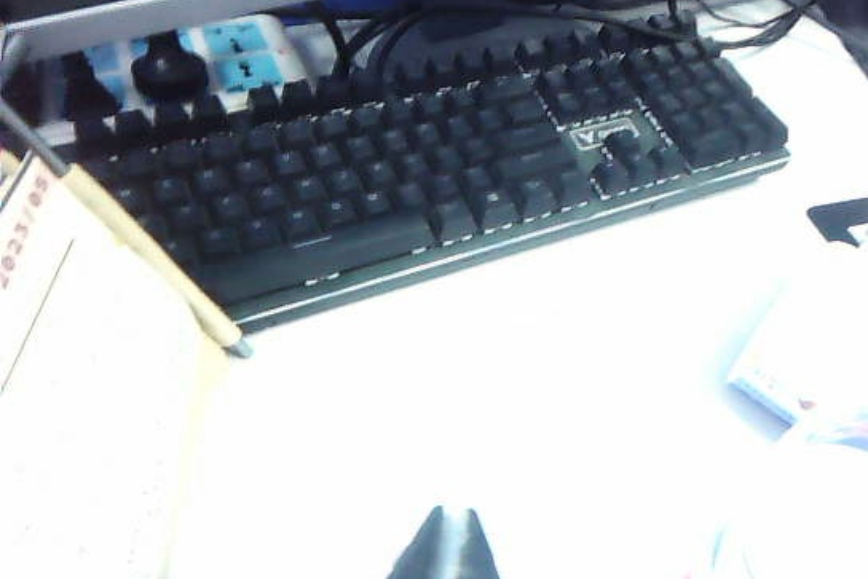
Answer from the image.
Query: How far forward is the keyboard at (433, 171), measured from the fingertips along where the gripper points in cm?
Result: 29.3
Query: so is the keyboard at (433, 171) left of the tool tip or what
True or false?
Result: True
